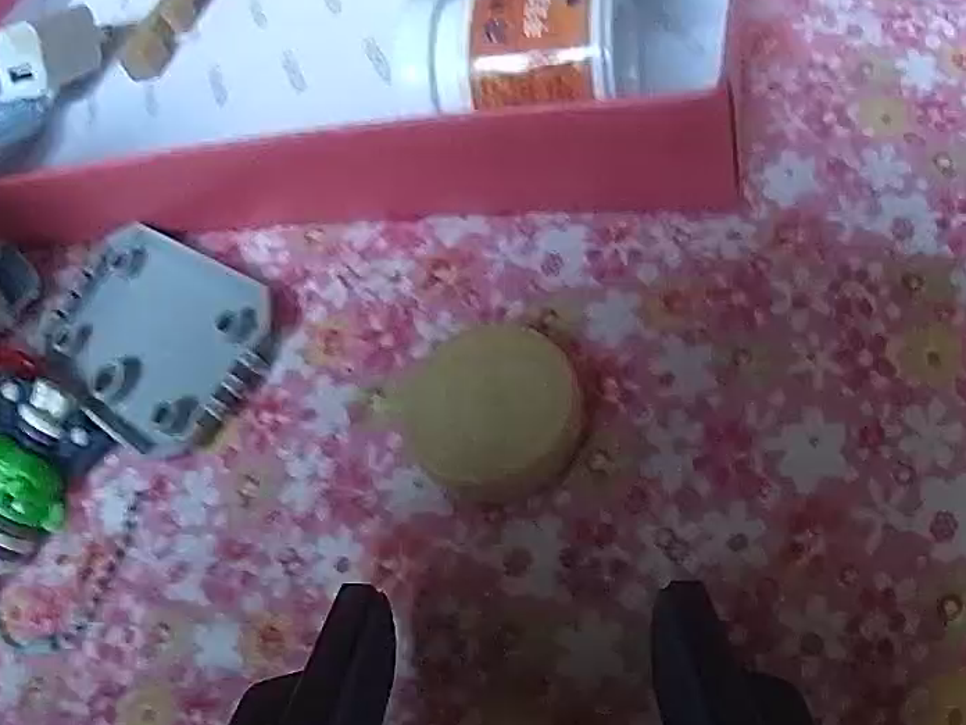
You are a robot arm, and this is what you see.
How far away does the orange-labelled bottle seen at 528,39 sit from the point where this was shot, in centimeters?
14.7
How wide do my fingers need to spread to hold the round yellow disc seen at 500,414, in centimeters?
3.2
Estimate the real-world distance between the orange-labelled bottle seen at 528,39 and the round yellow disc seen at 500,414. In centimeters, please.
6.8
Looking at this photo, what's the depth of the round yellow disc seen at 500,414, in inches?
5.7
